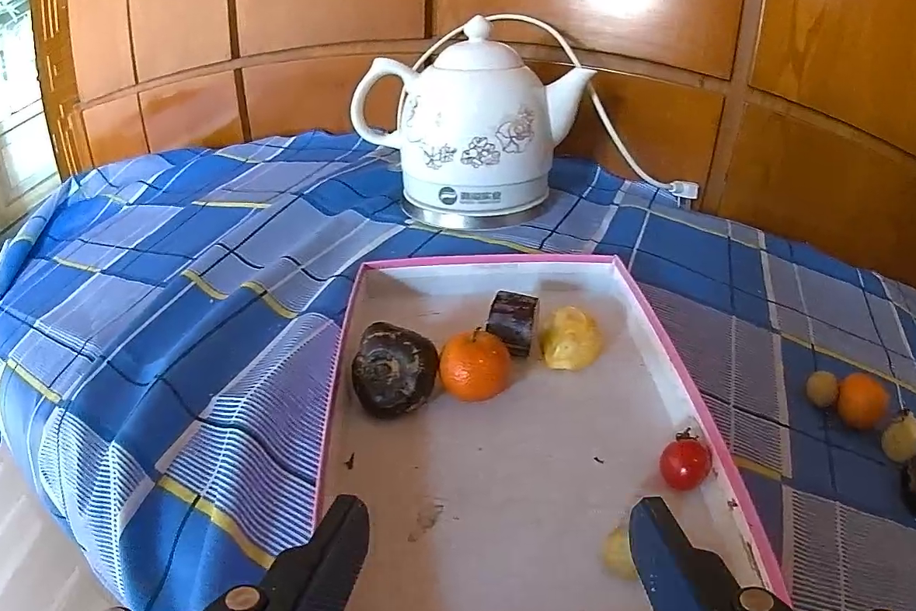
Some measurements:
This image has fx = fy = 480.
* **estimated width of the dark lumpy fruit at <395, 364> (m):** 0.047
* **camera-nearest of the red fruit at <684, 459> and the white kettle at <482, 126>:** red fruit
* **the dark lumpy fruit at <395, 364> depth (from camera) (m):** 0.247
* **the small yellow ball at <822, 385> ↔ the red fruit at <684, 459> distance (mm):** 151
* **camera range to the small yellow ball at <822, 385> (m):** 0.277
